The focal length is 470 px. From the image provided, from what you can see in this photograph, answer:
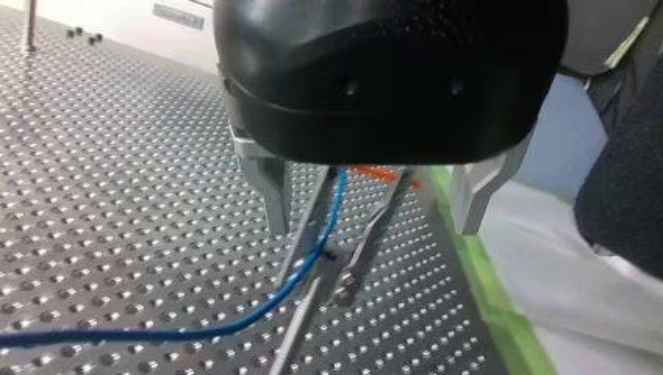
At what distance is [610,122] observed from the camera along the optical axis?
3.808ft

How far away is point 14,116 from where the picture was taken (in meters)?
0.440

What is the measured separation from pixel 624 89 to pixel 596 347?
2.994 ft

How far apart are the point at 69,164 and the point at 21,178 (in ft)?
0.148

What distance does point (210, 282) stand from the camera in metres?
0.337

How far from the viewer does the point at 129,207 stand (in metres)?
0.380

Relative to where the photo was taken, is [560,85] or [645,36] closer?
[645,36]

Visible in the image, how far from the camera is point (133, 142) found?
476 millimetres

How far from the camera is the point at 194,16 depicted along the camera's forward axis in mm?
1164

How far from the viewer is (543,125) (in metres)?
1.092

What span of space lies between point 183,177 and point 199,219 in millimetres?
71

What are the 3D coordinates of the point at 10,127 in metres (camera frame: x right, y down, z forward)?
(-0.289, -0.066, 0.421)

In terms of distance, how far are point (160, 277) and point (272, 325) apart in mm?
83

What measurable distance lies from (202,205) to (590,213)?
2.170 ft

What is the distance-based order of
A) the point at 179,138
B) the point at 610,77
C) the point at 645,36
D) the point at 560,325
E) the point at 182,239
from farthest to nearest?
the point at 610,77, the point at 645,36, the point at 179,138, the point at 560,325, the point at 182,239

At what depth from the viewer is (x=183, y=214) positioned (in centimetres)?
40.1

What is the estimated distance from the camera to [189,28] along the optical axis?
1.168 meters

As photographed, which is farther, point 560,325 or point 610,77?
point 610,77

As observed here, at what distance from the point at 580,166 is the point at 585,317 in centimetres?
61.2

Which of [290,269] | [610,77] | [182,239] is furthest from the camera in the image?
[610,77]

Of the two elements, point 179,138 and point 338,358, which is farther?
point 179,138

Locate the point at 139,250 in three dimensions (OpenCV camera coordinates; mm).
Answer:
(-140, 35, 339)

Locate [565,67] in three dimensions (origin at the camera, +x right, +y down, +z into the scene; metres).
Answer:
(0.594, -0.350, 1.241)
